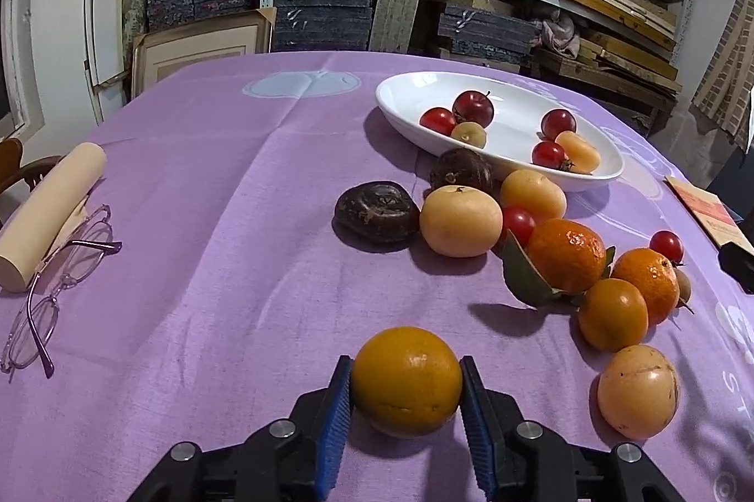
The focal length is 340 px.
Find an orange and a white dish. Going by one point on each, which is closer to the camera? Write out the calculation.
Orange: pixel (405, 380), depth ~ 9.7 cm
White dish: pixel (405, 93), depth ~ 32.5 cm
Depths: 9.7 < 32.5
Closer to the camera: orange
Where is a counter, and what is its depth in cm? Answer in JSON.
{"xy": [212, 178], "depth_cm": 21.9}
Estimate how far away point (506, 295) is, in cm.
17.7
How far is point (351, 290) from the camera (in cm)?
16.6
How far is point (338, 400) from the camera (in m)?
0.091
